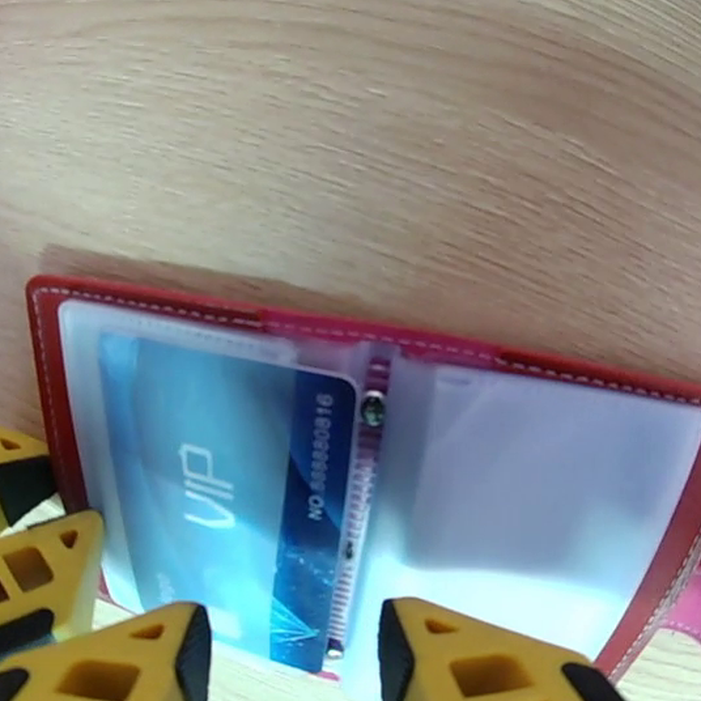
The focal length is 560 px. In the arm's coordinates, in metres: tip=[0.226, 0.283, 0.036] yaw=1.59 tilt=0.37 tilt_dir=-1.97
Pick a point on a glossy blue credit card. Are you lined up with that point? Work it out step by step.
Glossy blue credit card: at (230, 449)
Going straight down, the gripper lands at: (333, 554)
Offset right in the image ≈ -0.022 m
Offset up in the image ≈ 0.022 m
Image right, in the arm's axes = (cos(yaw), sin(yaw)) = (cos(1.59), sin(1.59)) = (-0.019, 1.000)
Image up, in the arm's axes = (-sin(yaw), cos(yaw)) = (-1.000, -0.019)
Move = offset right × image right + offset up × image up = -0.022 × (-0.019, 1.000) + 0.022 × (-1.000, -0.019) = (-0.022, -0.022) m
Target = tip + move = (0.226, 0.283) + (-0.022, -0.022) = (0.204, 0.261) m
Length of the move = √((-0.022)² + (-0.022)²) = 0.031 m
Lined up (within 0.02 m)? 0.031 ≥ 0.02, so no
